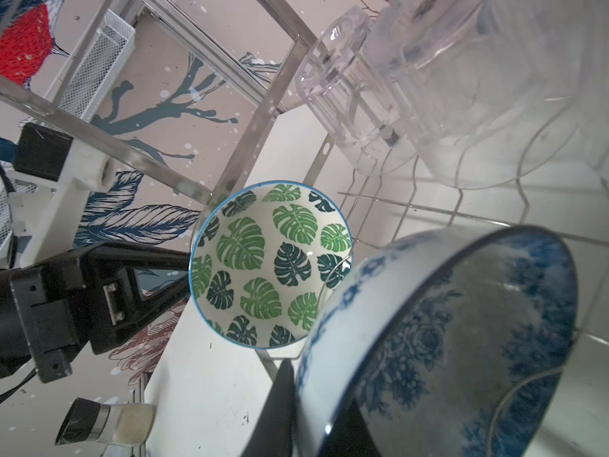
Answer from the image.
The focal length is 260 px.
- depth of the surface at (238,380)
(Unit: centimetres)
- 34.6 cm.
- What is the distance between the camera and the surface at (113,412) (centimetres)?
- 47.2 cm.
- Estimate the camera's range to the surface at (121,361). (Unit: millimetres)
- 633 mm.
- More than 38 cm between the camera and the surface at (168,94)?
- Yes.
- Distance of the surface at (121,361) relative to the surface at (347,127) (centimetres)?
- 74.3 cm.
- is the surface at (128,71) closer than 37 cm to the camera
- No.
